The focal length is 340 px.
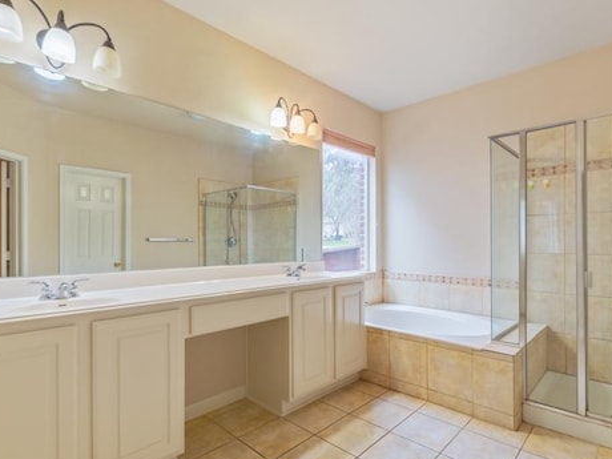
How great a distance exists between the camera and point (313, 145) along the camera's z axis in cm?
289

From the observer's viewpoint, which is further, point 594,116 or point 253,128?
point 253,128

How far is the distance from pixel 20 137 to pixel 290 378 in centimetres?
179

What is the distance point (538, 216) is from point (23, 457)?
296 centimetres

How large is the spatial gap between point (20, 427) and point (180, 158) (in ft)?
4.73

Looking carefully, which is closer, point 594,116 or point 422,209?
point 594,116

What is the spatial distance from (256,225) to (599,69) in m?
2.69

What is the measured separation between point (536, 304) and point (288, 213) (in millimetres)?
1960

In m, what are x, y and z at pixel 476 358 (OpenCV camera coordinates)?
(1.06, 0.79, 1.95)

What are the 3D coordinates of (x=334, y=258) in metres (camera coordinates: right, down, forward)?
(0.30, 0.29, 3.27)

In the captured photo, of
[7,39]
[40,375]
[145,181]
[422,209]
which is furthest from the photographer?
[422,209]

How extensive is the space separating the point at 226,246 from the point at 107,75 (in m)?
1.11

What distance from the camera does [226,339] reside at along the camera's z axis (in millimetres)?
2326

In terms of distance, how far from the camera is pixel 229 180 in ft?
7.77

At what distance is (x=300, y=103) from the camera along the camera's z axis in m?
2.81

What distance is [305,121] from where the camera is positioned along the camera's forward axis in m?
2.81

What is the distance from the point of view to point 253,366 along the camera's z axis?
233cm

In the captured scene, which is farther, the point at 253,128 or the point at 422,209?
the point at 422,209

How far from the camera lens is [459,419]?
1928 mm

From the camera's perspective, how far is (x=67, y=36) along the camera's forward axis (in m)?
1.68

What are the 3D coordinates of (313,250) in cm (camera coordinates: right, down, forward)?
(8, 19, 288)

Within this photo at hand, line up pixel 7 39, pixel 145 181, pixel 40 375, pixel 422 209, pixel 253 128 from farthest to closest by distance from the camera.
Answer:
pixel 422 209
pixel 253 128
pixel 145 181
pixel 7 39
pixel 40 375

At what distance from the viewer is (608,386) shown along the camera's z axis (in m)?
2.00
